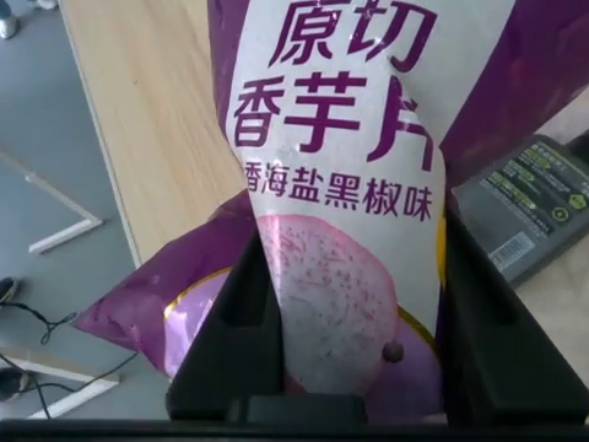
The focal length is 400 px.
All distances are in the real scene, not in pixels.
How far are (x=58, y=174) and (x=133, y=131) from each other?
64.98 inches

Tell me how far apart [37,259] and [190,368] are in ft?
5.967

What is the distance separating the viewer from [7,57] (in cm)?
242.7

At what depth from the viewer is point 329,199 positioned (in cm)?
7.6

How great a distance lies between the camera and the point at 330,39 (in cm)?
8.1

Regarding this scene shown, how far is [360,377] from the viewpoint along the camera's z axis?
7.6 centimetres

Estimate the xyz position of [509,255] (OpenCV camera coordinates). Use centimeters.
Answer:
(11.7, 1.9, 20.7)

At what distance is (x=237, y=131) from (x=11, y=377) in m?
1.589

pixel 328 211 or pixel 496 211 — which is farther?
pixel 496 211

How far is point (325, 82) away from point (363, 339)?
5.1cm

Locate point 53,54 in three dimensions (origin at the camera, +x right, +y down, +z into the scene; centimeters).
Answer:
(-134.9, -93.7, 233.7)

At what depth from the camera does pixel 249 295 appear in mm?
87

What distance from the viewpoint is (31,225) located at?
170.4cm

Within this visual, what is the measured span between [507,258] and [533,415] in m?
0.167

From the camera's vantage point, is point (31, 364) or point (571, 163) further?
point (31, 364)

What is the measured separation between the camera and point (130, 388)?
4.143 ft

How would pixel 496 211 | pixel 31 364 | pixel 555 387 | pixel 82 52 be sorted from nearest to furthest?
pixel 555 387
pixel 496 211
pixel 82 52
pixel 31 364

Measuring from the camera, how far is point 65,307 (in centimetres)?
145.9

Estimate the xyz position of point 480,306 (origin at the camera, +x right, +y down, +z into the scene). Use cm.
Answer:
(3.8, 1.7, 7.8)

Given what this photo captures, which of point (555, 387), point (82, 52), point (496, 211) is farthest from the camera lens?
point (82, 52)

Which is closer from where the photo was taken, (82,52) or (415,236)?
(415,236)

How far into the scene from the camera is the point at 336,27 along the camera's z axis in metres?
0.082

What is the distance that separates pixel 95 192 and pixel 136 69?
1405 mm
